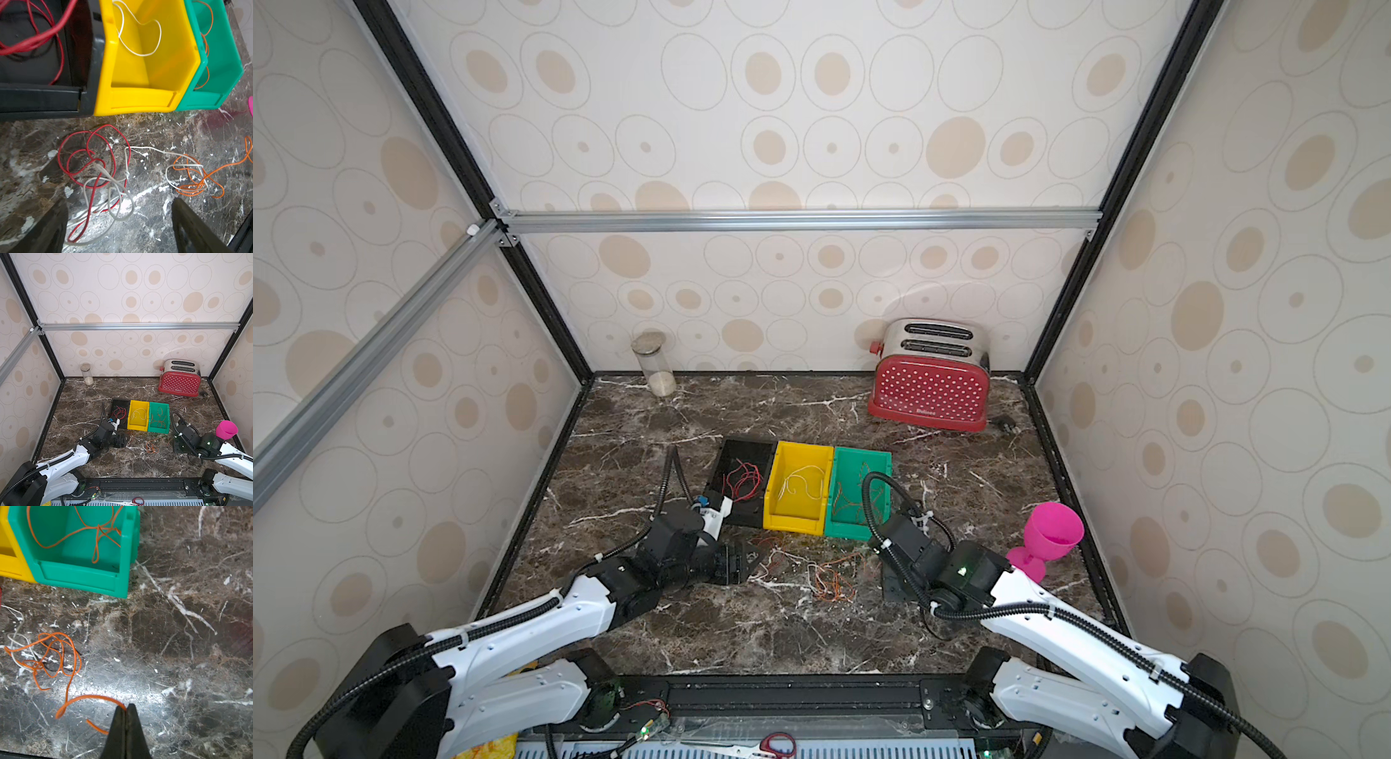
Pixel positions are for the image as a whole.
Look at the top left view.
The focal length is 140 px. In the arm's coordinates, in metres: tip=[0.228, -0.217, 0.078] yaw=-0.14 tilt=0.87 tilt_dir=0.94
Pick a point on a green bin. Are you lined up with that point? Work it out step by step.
Green bin: at (203, 103)
Going straight down, the gripper lands at: (88, 192)
Offset right in the image: about 0.170 m
Offset up in the image: about 0.118 m
Image right, in the arm's axes = (cos(yaw), sin(yaw)) = (cos(-0.14), sin(-0.14)) = (0.990, -0.140)
Image up, in the arm's axes = (-sin(yaw), cos(yaw)) = (0.140, 0.990)
Move = offset right * image right + offset up * image up = 0.170 * (0.990, -0.140) + 0.118 * (0.140, 0.990) = (0.185, 0.093) m
Goal = tip + move = (0.228, -0.217) + (0.185, 0.093) = (0.413, -0.124) m
Distance to move = sqrt(0.185^2 + 0.093^2) = 0.207 m
Lined up (within 0.02 m)? 0.207 >= 0.02, so no
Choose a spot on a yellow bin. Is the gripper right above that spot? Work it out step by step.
Yellow bin: at (137, 103)
Going straight down, the gripper lands at: (88, 192)
Offset right in the image: about 0.040 m
Offset up in the image: about 0.089 m
Image right, in the arm's axes = (cos(yaw), sin(yaw)) = (cos(-0.14), sin(-0.14)) = (0.990, -0.140)
Image up, in the arm's axes = (-sin(yaw), cos(yaw)) = (0.140, 0.990)
Move = offset right * image right + offset up * image up = 0.040 * (0.990, -0.140) + 0.089 * (0.140, 0.990) = (0.052, 0.083) m
Goal = tip + move = (0.228, -0.217) + (0.052, 0.083) = (0.280, -0.134) m
Distance to move = sqrt(0.052^2 + 0.083^2) = 0.098 m
Lined up (within 0.02 m)? 0.098 >= 0.02, so no
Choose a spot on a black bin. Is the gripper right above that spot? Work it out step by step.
Black bin: at (6, 96)
Going straight down, the gripper lands at: (88, 192)
Offset right in the image: about -0.076 m
Offset up in the image: about 0.069 m
Image right, in the arm's axes = (cos(yaw), sin(yaw)) = (cos(-0.14), sin(-0.14)) = (0.990, -0.140)
Image up, in the arm's axes = (-sin(yaw), cos(yaw)) = (0.140, 0.990)
Move = offset right * image right + offset up * image up = -0.076 * (0.990, -0.140) + 0.069 * (0.140, 0.990) = (-0.066, 0.079) m
Goal = tip + move = (0.228, -0.217) + (-0.066, 0.079) = (0.162, -0.138) m
Distance to move = sqrt((-0.066)^2 + 0.079^2) = 0.103 m
Lined up (within 0.02 m)? 0.103 >= 0.02, so no
